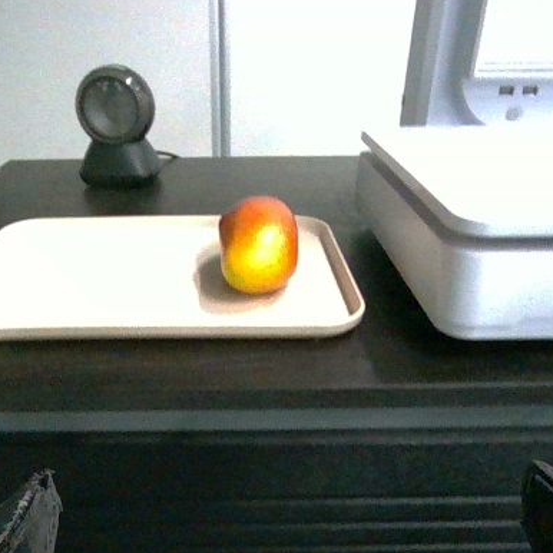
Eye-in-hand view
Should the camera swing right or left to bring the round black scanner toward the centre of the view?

Left

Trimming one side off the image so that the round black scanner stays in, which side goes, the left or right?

Right

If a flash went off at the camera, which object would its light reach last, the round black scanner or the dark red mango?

The round black scanner

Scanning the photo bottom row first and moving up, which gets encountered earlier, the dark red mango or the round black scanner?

The dark red mango

